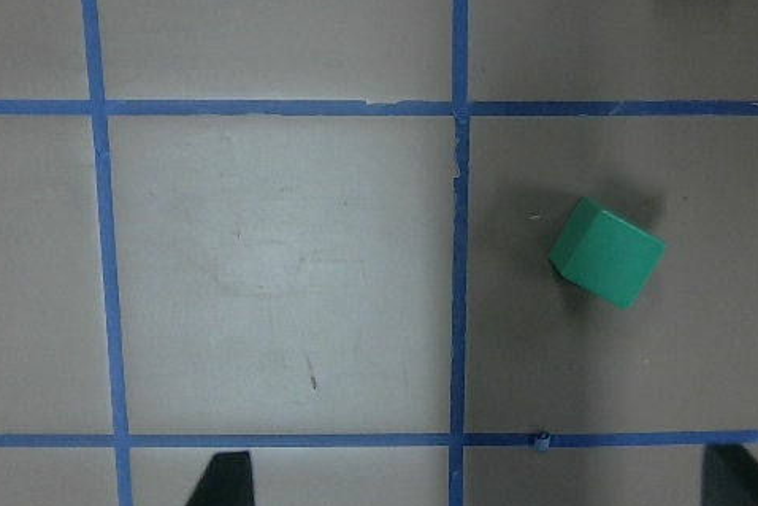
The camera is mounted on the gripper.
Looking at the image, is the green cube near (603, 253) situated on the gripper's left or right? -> Right
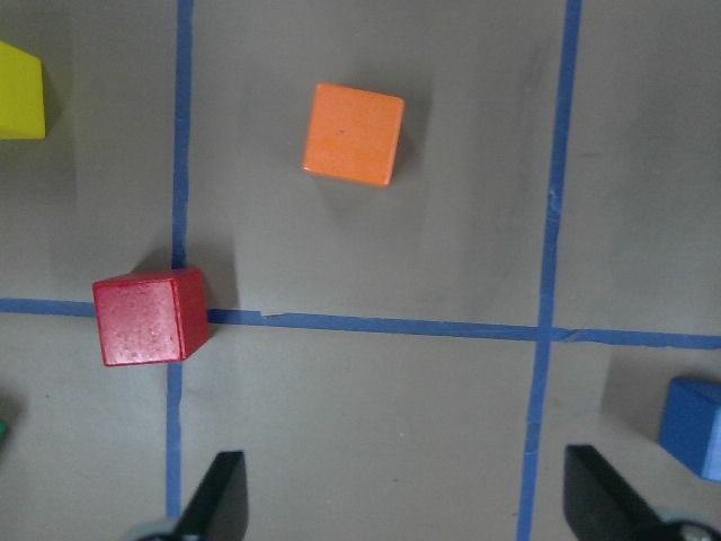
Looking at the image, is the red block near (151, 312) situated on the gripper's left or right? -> Left
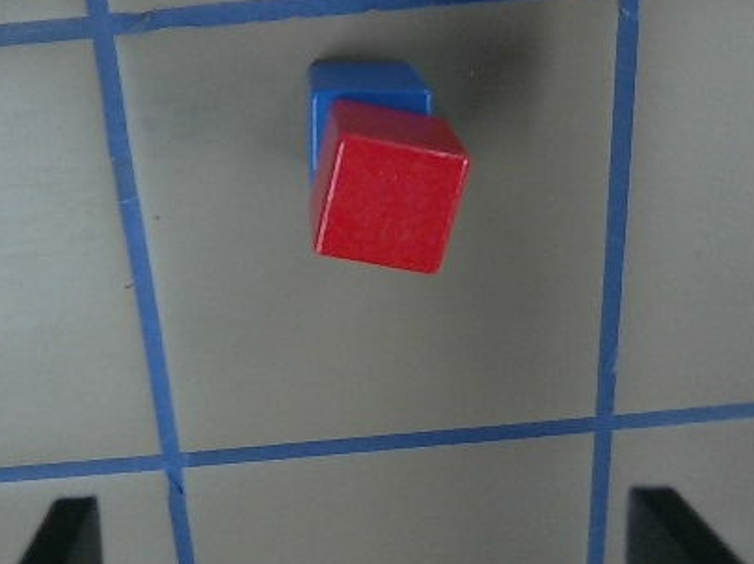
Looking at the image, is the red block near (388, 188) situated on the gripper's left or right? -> Right
